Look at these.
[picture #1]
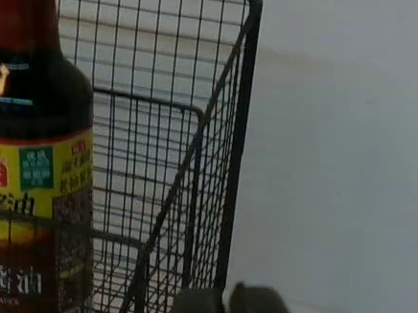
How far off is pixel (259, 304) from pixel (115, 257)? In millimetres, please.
560 millimeters
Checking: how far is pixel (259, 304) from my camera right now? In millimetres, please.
109 millimeters
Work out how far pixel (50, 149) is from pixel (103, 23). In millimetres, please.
212 millimeters
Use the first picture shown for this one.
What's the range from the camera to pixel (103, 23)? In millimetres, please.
605 millimeters
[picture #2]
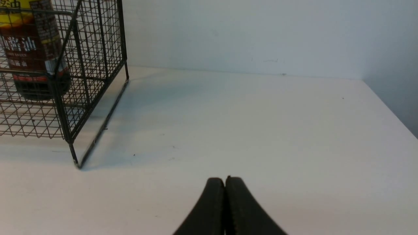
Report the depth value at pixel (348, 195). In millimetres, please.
347 millimeters
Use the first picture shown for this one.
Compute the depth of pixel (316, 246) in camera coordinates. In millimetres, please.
642 millimeters
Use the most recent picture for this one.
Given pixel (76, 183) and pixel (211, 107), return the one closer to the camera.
pixel (76, 183)
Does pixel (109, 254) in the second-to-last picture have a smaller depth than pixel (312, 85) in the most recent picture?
no
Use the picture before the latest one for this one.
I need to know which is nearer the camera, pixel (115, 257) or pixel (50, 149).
pixel (50, 149)
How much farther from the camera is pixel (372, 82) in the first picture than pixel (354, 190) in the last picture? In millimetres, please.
225 millimeters
